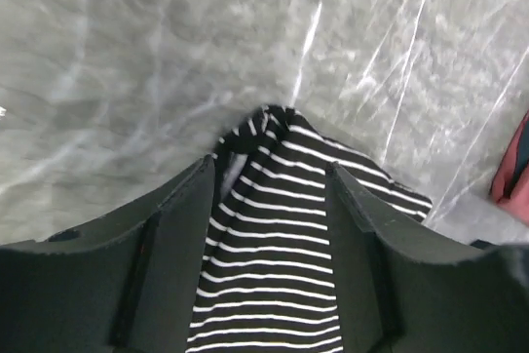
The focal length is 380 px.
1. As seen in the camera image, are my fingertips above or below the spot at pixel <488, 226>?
above
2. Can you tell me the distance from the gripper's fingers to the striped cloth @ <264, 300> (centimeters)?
15.1 cm
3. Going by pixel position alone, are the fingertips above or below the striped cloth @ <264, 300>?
above
